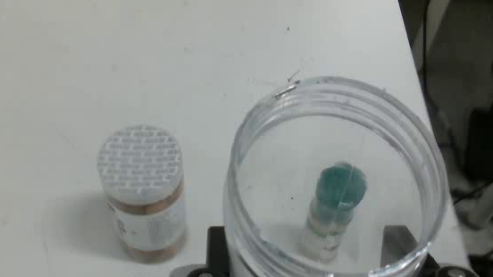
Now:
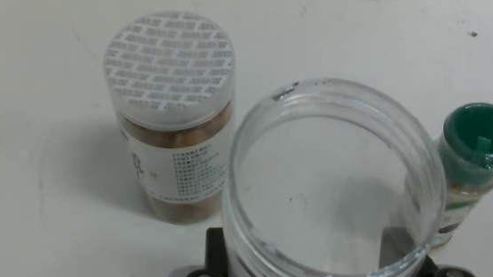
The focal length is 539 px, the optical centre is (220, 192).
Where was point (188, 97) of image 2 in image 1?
[155, 183]
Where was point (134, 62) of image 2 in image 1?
[117, 163]
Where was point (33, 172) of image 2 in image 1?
[38, 238]
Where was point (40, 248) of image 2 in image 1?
out of view
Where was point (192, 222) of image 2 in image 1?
[162, 262]
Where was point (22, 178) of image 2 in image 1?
[30, 243]
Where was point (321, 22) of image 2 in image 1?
[239, 103]
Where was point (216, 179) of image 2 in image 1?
[176, 230]
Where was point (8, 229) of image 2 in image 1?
out of view
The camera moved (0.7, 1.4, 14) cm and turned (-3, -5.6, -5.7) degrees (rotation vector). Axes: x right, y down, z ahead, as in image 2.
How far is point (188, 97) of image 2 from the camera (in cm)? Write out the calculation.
Match in image 1: (155, 183)
Lens distortion: small
With the camera's turn undone = (155, 183) rotated by (3, 5.6, 5.7) degrees = (210, 151)
Shift in y = 151 - 97 = 54 px
Pixels from centre = 151 - 192 = -41 px
Depth = (focal length · move down - pixels from centre · move ahead) / shift = (539 · 1.4 - (-41) · 14) / 54 = (754.6 - (-574)) / 54 = 1328.6 / 54 = 24.6 cm
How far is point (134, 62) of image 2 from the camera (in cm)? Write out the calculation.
Match in image 1: (117, 163)
Lens distortion: small
With the camera's turn undone = (117, 163) rotated by (3, 5.6, 5.7) degrees = (175, 128)
Shift in y = 128 - 62 = 66 px
Pixels from centre = 128 - 192 = -64 px
Depth = (focal length · move down - pixels from centre · move ahead) / shift = (539 · 1.4 - (-64) · 14) / 66 = (754.6 - (-896)) / 66 = 1650.6 / 66 = 25.0 cm
